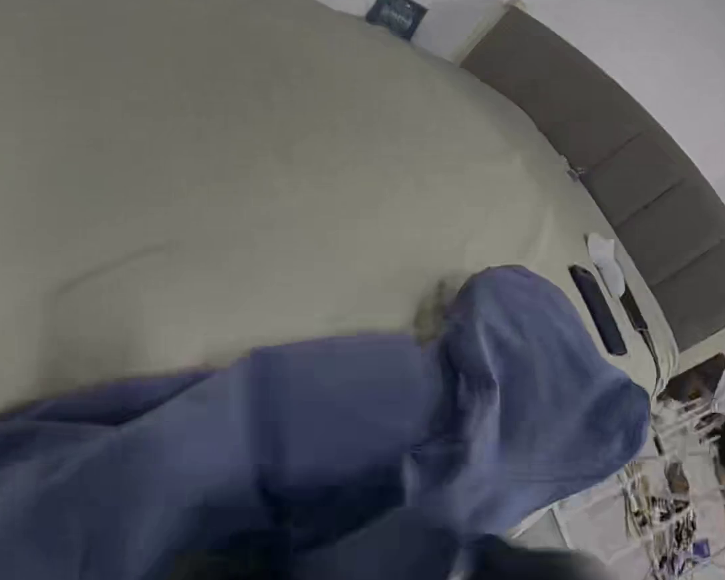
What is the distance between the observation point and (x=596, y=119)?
32.39 inches

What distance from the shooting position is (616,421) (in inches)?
7.89

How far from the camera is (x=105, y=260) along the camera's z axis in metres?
0.155

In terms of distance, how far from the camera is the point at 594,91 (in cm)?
82.4

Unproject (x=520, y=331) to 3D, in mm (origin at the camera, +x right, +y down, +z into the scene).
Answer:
(89, 21, 202)

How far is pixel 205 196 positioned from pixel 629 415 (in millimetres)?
303

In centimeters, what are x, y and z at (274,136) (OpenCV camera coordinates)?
(-6.9, -12.5, 28.8)

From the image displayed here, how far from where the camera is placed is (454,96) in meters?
0.726

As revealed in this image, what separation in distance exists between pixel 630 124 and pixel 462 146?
602 millimetres

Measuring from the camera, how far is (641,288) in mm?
696

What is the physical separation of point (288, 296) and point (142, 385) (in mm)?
90

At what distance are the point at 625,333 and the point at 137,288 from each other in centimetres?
66.8

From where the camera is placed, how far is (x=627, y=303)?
24.50 inches

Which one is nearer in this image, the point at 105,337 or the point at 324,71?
the point at 105,337

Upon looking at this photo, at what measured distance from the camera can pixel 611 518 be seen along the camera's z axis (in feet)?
3.234

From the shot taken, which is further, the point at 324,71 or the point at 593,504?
the point at 593,504

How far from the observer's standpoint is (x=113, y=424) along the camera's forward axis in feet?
0.385

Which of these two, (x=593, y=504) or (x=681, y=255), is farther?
(x=593, y=504)

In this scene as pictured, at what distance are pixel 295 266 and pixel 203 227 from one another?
57 mm

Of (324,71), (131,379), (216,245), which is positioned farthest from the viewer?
(324,71)

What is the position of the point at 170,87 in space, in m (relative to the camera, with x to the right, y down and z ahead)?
(-0.154, -0.175, 0.266)

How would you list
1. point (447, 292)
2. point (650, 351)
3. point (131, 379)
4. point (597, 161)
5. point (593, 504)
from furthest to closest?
1. point (593, 504)
2. point (597, 161)
3. point (650, 351)
4. point (447, 292)
5. point (131, 379)

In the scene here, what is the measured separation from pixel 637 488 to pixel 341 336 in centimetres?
169.9
